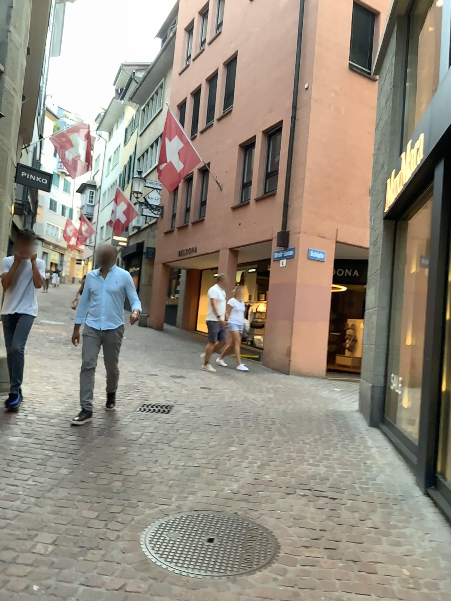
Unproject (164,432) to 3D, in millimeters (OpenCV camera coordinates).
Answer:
(-562, 1289, 4676)

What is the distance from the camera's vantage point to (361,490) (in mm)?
3500

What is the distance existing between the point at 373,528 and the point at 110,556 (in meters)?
1.50

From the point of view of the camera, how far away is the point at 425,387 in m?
3.46

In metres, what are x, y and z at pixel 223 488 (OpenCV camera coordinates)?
(-0.01, 1.32, 3.40)

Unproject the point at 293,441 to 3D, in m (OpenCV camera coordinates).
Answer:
(0.65, 1.39, 4.73)

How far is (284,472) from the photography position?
3826 mm

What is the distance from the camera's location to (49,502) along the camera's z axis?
298 centimetres

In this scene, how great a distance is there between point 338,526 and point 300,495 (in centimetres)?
47

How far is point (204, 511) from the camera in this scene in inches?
118

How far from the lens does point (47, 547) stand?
2.47 m

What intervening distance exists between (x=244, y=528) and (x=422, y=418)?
5.04 ft

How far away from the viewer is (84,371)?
472cm

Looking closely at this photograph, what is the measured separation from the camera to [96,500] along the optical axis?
3057 mm

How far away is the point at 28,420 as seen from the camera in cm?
460
